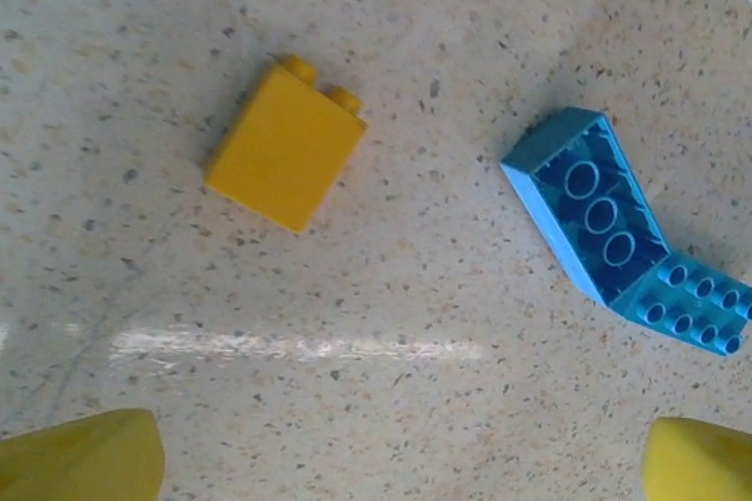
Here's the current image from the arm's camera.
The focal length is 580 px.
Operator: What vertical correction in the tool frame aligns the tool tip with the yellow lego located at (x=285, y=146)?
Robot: 22 mm up.
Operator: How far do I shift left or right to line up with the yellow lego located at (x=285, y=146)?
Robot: 33 mm left.
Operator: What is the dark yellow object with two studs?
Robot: It is a toy building block.
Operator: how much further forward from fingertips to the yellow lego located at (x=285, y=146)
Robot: About 86 mm.
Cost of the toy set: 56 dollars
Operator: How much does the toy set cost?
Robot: The toy set costs 56 dollars.
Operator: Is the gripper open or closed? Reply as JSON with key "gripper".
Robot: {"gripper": "open"}
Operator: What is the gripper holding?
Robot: Nothing
